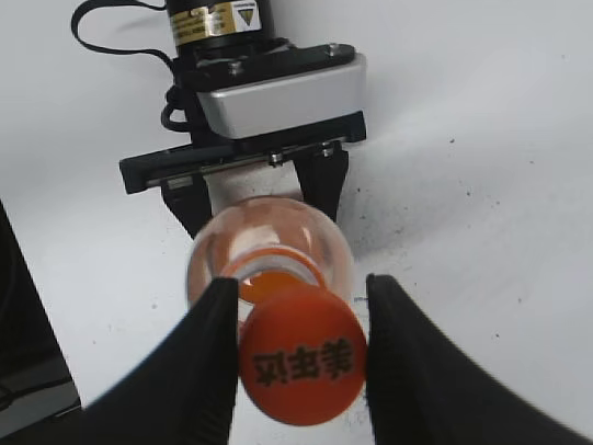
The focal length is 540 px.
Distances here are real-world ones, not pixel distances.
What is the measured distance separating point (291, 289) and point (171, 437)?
0.178ft

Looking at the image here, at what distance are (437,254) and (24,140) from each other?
28.7 centimetres

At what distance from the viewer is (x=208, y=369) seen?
8.7 centimetres

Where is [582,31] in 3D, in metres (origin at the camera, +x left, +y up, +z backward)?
(-0.192, 0.128, -0.356)

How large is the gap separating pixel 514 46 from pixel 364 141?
0.391ft

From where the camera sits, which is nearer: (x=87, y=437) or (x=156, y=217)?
(x=87, y=437)

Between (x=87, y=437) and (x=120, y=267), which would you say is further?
(x=120, y=267)

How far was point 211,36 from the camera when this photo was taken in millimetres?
272

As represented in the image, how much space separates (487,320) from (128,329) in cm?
24.0

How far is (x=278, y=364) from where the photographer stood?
11.1 centimetres

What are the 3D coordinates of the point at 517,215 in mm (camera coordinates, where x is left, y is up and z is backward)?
(-149, 5, -360)

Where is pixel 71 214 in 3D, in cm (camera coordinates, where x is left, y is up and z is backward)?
(15.0, 0.6, -36.5)

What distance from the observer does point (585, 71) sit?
357mm

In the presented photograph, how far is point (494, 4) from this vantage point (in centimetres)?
35.8

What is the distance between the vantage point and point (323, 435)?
0.365 metres

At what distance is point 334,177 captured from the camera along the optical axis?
0.319 m

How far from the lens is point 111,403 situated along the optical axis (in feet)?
0.245

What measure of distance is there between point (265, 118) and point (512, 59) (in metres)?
0.215

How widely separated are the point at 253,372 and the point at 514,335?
0.297 m

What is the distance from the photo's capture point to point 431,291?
362 mm

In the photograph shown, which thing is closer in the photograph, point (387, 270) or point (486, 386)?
point (486, 386)
